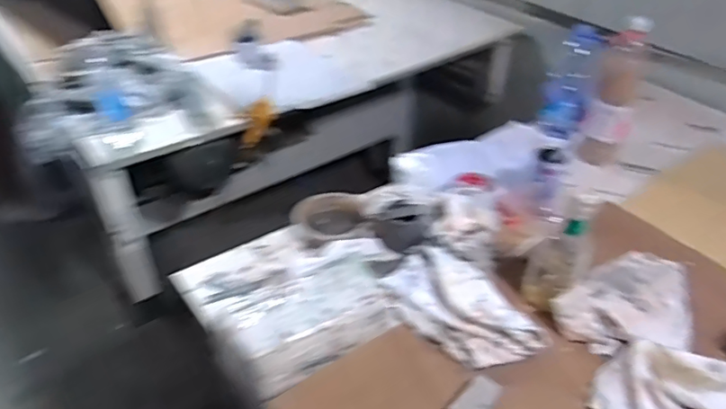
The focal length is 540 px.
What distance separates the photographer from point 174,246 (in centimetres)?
193.6

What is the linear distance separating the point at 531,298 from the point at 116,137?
93.7cm

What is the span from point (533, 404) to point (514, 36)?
60.90 inches

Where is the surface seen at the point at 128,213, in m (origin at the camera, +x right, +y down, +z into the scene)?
(-0.535, 0.022, 1.262)

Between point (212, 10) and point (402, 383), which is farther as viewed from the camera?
point (212, 10)

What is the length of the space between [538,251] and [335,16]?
1242 millimetres

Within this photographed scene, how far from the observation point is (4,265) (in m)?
2.115

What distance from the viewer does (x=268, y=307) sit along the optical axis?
69.1cm

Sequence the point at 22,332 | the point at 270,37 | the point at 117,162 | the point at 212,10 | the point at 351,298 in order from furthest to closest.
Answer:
1. the point at 212,10
2. the point at 22,332
3. the point at 270,37
4. the point at 117,162
5. the point at 351,298

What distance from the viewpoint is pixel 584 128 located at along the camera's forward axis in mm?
1208

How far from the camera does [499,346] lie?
28.76 inches

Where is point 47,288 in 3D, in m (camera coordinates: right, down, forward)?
(-1.193, 0.321, 2.095)

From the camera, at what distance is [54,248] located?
2.067 m

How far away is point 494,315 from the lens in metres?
0.757

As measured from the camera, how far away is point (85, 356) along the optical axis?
212.6 centimetres

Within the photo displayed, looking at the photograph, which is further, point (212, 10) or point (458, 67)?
point (212, 10)

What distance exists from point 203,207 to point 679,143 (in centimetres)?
148.4

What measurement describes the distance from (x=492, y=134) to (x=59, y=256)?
170.8 centimetres

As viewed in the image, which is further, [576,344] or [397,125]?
[397,125]

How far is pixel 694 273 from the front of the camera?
0.897m

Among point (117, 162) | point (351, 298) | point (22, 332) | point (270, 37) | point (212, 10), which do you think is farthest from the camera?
point (212, 10)

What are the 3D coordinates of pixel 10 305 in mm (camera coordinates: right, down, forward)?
(-1330, 385, 2095)

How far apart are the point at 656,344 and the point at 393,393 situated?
0.379 metres
